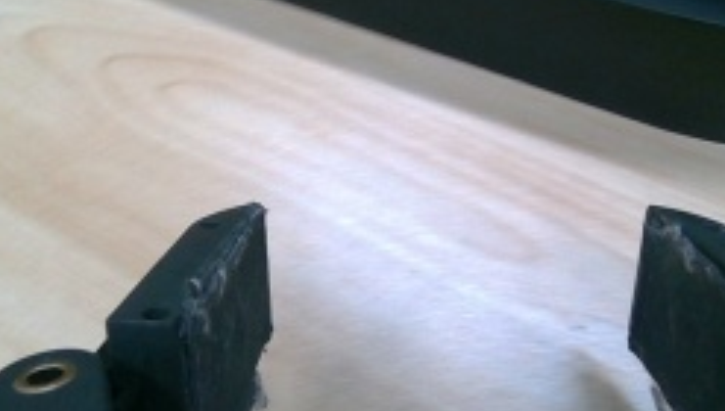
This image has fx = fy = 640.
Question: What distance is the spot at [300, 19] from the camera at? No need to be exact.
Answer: 18 cm

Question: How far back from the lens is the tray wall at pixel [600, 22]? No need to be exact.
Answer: 13 cm

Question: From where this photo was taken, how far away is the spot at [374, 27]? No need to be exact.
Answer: 17 cm

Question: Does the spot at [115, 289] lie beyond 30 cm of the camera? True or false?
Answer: false

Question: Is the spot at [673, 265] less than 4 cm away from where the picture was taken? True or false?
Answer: false

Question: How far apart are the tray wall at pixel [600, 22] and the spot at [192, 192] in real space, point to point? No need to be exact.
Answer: 9 cm

